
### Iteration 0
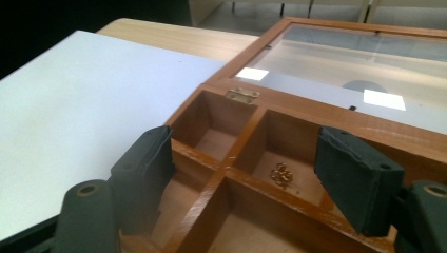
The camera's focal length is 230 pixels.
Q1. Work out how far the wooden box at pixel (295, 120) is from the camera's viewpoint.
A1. Somewhere near 16.9cm.

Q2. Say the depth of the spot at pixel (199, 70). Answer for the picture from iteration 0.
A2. 31.1cm.

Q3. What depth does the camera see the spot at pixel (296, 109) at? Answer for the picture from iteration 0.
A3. The camera is 17.3cm from the spot at pixel (296, 109).


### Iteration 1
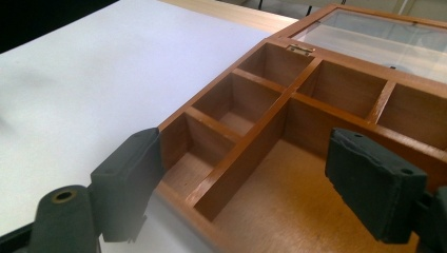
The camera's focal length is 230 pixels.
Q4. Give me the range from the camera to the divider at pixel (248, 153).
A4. Approximately 17.0cm.

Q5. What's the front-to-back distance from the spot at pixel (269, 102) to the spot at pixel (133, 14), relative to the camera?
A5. The spot at pixel (133, 14) sits 24.2cm further back.

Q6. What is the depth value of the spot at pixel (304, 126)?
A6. 20.0cm.

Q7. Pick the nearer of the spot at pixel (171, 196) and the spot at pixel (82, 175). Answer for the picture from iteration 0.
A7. The spot at pixel (171, 196), I think.

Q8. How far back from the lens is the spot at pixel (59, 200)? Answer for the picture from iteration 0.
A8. Close to 22.0cm.

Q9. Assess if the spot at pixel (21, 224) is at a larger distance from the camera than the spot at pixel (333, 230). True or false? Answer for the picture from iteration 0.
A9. True

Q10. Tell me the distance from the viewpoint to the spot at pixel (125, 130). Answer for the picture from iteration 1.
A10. 25.4cm.

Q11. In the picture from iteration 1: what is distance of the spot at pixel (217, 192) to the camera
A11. 15.8cm or so.

